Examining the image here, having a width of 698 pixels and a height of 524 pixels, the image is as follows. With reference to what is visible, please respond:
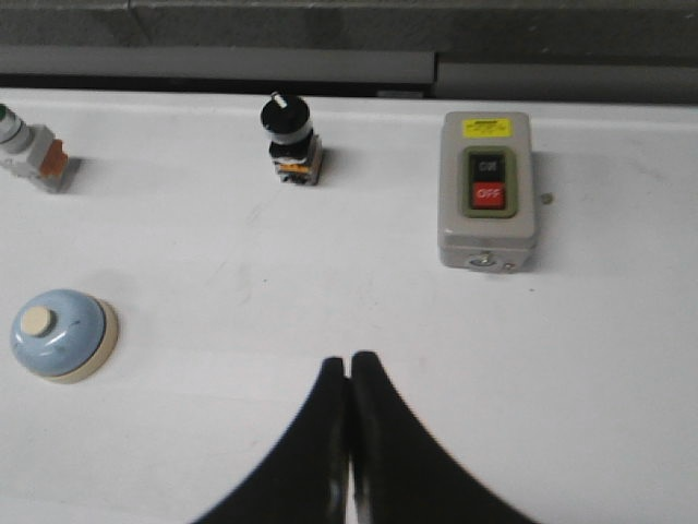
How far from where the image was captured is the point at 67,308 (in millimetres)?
350

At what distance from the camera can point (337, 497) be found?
2.58 inches

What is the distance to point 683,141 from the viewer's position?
399 millimetres

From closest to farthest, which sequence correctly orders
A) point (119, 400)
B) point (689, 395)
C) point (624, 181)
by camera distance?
1. point (689, 395)
2. point (119, 400)
3. point (624, 181)

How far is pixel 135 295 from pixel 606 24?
0.37m

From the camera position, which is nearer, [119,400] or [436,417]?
[436,417]

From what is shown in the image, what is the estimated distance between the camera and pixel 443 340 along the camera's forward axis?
348 millimetres

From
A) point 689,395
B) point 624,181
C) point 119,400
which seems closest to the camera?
point 689,395

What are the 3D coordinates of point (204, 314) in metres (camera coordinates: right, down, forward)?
(-0.098, 0.046, 0.374)

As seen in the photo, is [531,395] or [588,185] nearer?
[531,395]

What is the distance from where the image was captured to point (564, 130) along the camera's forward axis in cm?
41.3

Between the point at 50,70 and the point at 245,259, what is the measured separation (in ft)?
0.90

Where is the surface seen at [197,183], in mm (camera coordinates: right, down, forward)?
(-117, -52, 427)

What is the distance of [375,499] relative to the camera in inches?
2.56

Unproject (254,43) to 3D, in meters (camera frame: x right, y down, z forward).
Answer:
(-0.068, -0.155, 0.406)

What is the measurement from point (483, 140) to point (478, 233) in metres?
0.07

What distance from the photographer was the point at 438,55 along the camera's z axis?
1.365 ft

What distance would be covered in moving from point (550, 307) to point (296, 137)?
0.664 feet

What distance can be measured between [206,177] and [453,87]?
0.698ft

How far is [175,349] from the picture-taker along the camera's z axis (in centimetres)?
36.5

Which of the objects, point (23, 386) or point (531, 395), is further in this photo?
point (23, 386)

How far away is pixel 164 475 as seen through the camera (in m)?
0.33

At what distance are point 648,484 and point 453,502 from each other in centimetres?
29.8
